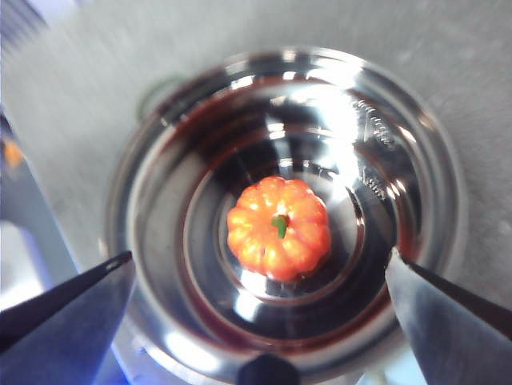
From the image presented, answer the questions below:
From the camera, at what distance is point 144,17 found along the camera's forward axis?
54.0 centimetres

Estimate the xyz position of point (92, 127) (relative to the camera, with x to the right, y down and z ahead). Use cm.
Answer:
(-22.6, -8.5, 48.1)

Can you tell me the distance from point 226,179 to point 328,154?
9.8cm

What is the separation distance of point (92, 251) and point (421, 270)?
1.267 ft

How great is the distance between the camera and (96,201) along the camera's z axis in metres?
0.436

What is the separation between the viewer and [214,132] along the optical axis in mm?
306

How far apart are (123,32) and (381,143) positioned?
442 mm

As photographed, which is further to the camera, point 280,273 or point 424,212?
point 280,273

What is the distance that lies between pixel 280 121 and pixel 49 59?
0.436 m

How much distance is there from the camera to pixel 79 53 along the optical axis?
0.541 m

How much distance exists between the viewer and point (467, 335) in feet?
0.289

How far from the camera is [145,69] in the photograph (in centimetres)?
50.0

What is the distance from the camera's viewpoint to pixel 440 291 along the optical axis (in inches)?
3.94

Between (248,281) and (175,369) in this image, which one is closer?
(175,369)

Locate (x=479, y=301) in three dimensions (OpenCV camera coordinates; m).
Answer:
(0.058, 0.029, 0.096)

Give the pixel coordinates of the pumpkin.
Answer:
[279, 228]

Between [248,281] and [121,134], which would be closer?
[248,281]

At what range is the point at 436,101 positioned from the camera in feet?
1.250
